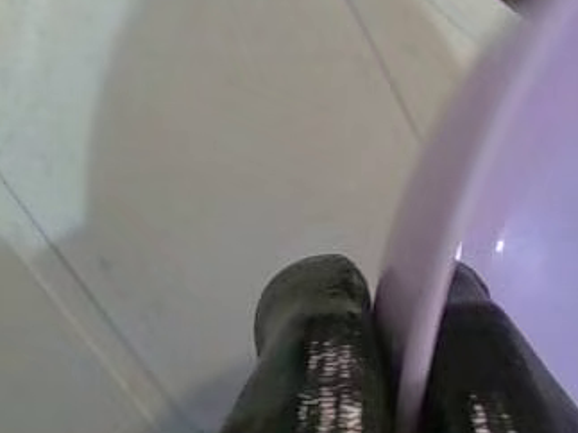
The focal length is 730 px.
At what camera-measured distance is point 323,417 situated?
0.202ft

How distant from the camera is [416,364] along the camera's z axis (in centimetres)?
6.8

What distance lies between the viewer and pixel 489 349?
66 mm

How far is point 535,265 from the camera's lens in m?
0.11

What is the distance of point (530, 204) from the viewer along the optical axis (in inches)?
4.30

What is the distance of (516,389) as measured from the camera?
0.207ft

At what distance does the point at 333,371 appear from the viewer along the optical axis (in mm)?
66

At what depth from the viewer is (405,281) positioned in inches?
3.14

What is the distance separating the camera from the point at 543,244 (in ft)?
0.37

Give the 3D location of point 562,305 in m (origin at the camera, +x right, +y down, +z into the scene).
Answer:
(0.045, 0.015, 0.116)
